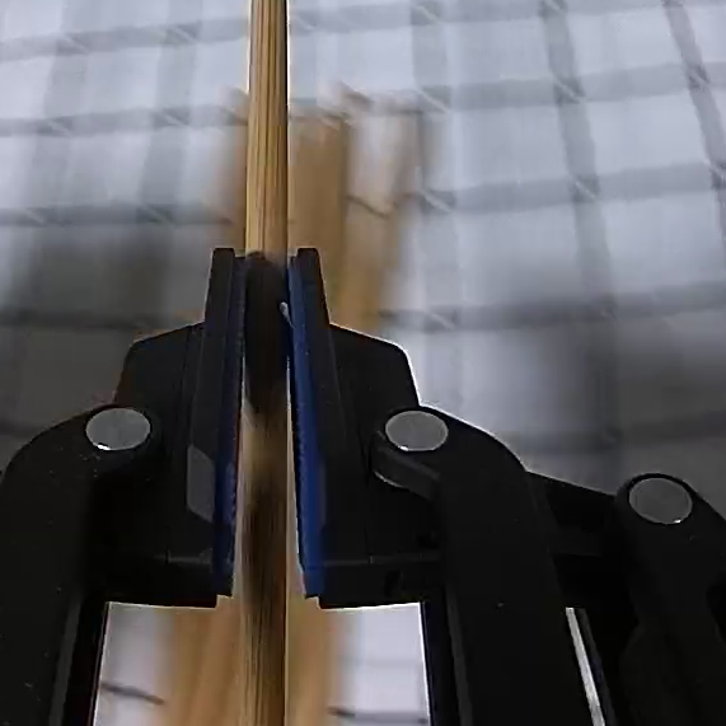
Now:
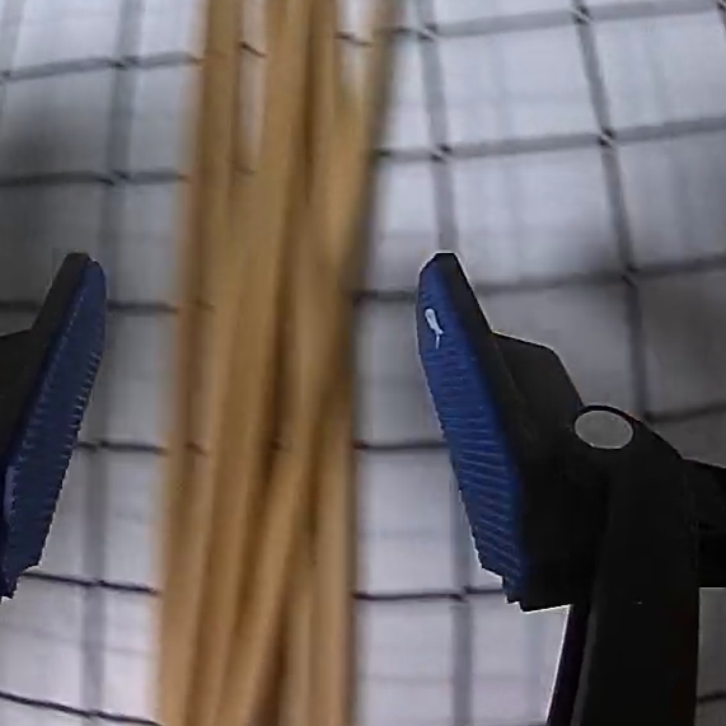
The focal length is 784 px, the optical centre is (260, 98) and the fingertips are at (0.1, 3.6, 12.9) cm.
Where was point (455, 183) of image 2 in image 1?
[457, 351]
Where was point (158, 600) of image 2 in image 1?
[161, 706]
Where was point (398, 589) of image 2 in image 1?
[373, 710]
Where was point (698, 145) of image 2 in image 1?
[687, 317]
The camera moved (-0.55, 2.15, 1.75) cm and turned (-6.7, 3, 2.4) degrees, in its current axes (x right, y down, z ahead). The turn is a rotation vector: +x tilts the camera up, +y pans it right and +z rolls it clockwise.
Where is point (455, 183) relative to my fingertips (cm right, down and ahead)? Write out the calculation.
Match in image 1: (457, 351)
Lens distortion: too large to triangulate
Depth: about 20.5 cm
Right of the camera = (x - centre x) * depth / focal length = (455 - 260) * 20.5 / 784 = 5.1 cm
Down from the camera = (y - centre y) * depth / focal length = (183 - 98) * 20.5 / 784 = 2.2 cm
Offset = (right, down, depth) - fingertips = (5.1, 2.2, 20.5) - (0.1, 3.6, 12.9) = (5.0, -1.4, 7.6) cm
Between the fingers? no
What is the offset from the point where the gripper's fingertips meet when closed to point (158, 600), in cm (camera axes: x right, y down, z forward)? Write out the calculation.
Match in image 1: (161, 706)
Lens distortion: too large to triangulate
Depth: about 16.8 cm
Right of the camera: about -2.6 cm
Down from the camera: about 12.7 cm
Offset = (right, down, depth) - fingertips = (-2.6, 12.7, 16.8) - (0.1, 3.6, 12.9) = (-2.7, 9.1, 3.9) cm
Between the fingers? no
